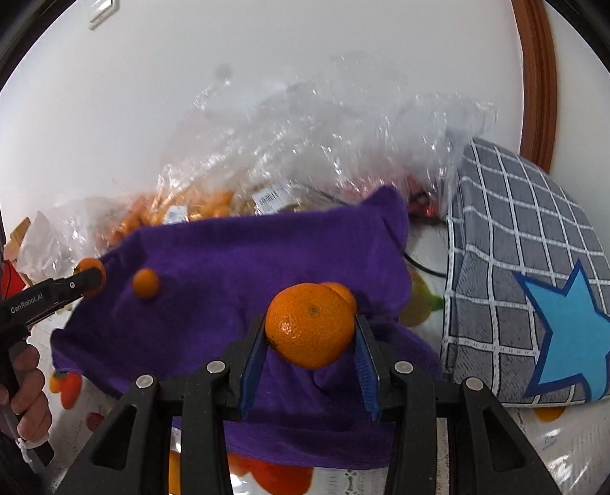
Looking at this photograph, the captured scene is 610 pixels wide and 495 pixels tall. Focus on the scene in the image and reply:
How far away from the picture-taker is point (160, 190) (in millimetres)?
355

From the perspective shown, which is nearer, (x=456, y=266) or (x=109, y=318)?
(x=456, y=266)

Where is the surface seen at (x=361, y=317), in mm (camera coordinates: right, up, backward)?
(27, -33, -110)

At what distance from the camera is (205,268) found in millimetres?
256

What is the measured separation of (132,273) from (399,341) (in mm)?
321

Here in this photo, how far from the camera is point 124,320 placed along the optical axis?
204 mm

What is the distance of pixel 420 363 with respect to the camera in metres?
0.109

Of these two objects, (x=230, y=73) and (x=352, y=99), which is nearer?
(x=352, y=99)

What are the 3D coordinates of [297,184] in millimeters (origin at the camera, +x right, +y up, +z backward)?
(-9, 76, -286)

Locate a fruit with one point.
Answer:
(342, 292)

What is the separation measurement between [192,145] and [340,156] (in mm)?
235

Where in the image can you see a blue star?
[542, 299]

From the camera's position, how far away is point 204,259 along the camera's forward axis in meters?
0.270

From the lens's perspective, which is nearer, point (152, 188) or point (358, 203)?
point (358, 203)

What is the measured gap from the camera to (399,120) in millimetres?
201

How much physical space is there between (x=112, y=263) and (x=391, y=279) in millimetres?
326

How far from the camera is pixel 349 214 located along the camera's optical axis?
23.9cm

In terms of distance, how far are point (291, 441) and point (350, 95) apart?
0.284 m

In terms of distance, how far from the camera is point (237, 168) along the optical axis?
1.108 ft
